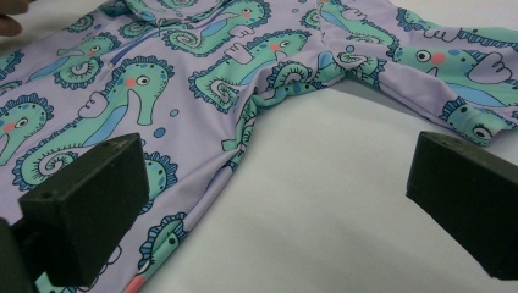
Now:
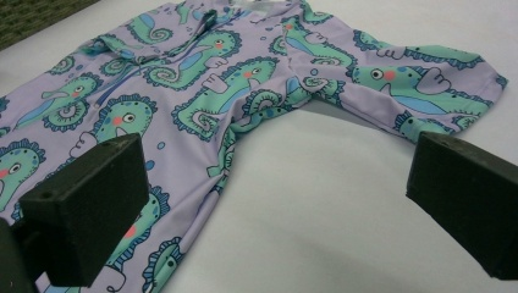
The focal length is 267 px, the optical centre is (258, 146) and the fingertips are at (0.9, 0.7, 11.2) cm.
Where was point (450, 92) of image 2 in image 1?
[510, 83]
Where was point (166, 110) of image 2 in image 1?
[184, 76]
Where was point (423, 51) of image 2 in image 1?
[481, 34]
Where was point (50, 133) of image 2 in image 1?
[60, 90]
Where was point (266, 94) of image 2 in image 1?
[295, 67]
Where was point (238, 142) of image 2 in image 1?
[259, 116]
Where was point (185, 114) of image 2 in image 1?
[203, 81]
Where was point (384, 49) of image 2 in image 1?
[433, 30]
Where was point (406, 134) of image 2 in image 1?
[454, 125]
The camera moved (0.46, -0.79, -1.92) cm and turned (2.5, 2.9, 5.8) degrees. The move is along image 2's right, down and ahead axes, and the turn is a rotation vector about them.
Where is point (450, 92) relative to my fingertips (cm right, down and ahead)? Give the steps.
In image 1: (510, 83)
Lens distortion: small
With the camera's turn undone = (510, 83) rotated by (-2.5, -2.9, -5.8) degrees = (477, 75)
Disparity in x = 477 − 450 = 27 px
Pixels from centre = 477 − 258 = 219 px
Depth = (focal length × move right − pixels from centre × move ahead) ÷ disparity = (267 × 0.46 − 219 × (-1.92)) ÷ 27 = (122.82 − (-420.48)) ÷ 27 = 543.3 ÷ 27 = 20.1 cm
Right of the camera ≈ 14.6 cm
Down from the camera ≈ -4.1 cm
From the fingertips = (right, down, depth) − fingertips = (14.6, -4.1, 20.1) − (0.9, 0.7, 11.2) = (13.7, -4.8, 8.9) cm
Between the fingers? no
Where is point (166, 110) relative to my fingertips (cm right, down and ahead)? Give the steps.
In image 1: (184, 76)
Lens distortion: small
With the camera's turn undone = (184, 76) rotated by (-2.5, -2.9, -5.8) degrees = (164, 96)
Disparity in y = 96 − 110 = -14 px
Pixels from centre = 96 − 146 = -50 px
Depth = (focal length × move down − pixels from centre × move ahead) ÷ disparity = (267 × (-0.79) − (-50) × (-1.92)) ÷ (-14) = (-210.93 − 96) ÷ (-14) = -306.93 ÷ (-14) = 21.9 cm
Right of the camera = (x − centre x) × depth ÷ focal length = (166 − 258) × 21.9 ÷ 267 = -7.5 cm
Down from the camera = (y − centre y) × depth ÷ focal length = (110 − 146) × 21.9 ÷ 267 = -3.0 cm
From the fingertips = (right, down, depth) − fingertips = (-7.5, -3.0, 21.9) − (0.9, 0.7, 11.2) = (-8.4, -3.7, 10.7) cm
Between the fingers? no
